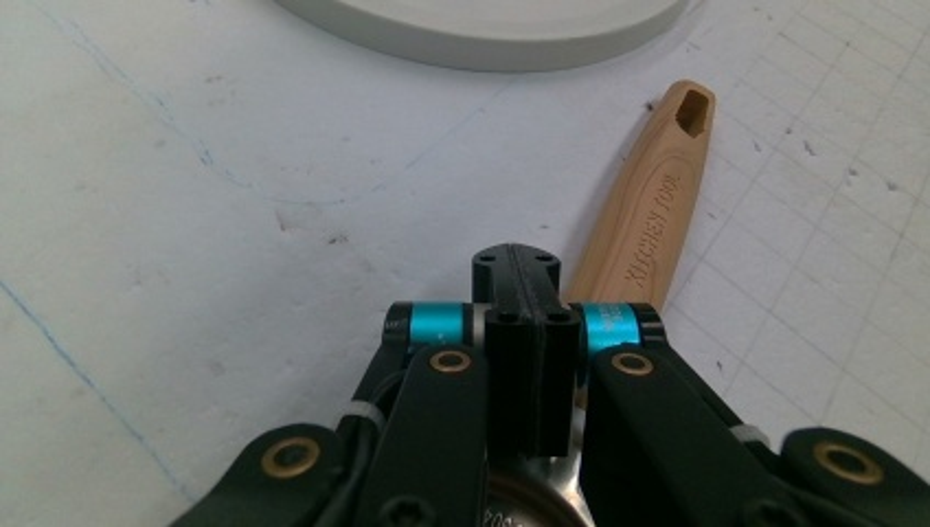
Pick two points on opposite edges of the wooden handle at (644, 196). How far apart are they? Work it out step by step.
True size ≈ 2.3 cm
Edge pixels: (614, 184), (690, 215)
Size in pixels = √((690 - 614)² + (215 - 184)²) = 82 px
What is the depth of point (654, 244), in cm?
11.8
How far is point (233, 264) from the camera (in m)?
0.119
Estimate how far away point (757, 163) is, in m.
0.159
